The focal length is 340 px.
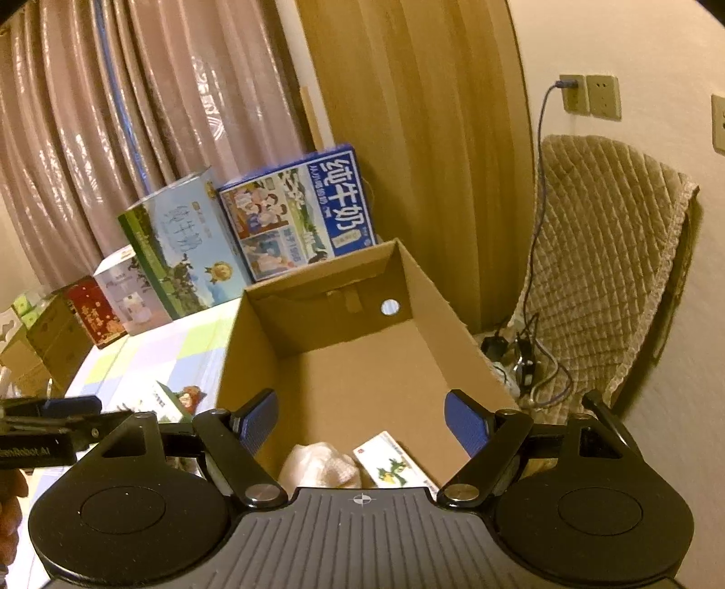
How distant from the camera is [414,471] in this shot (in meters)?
0.274

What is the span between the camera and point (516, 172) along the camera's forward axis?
2.475ft

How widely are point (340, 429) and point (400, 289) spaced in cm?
20.2

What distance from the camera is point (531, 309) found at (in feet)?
2.574

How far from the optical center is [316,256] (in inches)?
27.03

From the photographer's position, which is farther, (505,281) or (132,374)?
(505,281)

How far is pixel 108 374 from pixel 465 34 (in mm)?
1083

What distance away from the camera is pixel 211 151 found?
1.267 meters

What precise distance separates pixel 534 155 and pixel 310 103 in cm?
64.8

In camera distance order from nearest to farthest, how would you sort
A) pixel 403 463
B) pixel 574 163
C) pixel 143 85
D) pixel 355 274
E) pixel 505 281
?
pixel 403 463 < pixel 355 274 < pixel 574 163 < pixel 505 281 < pixel 143 85

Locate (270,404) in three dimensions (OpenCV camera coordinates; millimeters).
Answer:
(-33, 32, 115)

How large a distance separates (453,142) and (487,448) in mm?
770

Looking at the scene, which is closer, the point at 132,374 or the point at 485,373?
the point at 485,373

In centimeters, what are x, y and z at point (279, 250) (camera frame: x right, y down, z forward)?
(-16.9, -12.8, 67.2)

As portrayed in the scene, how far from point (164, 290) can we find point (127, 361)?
0.177m

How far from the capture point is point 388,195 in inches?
28.86

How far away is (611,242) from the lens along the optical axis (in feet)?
1.624

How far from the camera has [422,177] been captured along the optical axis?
28.50 inches

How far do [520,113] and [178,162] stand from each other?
1366 mm

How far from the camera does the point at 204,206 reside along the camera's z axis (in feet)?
1.831

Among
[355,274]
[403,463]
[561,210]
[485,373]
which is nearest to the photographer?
[485,373]

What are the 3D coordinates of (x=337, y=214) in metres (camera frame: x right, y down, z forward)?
(-0.048, -0.191, 0.639)

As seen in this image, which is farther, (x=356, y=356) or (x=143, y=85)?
(x=143, y=85)
